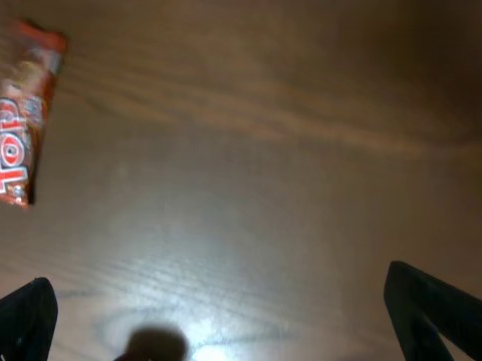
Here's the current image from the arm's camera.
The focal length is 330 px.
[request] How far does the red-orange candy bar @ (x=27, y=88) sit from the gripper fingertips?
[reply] Around 30.7 centimetres, I'd say.
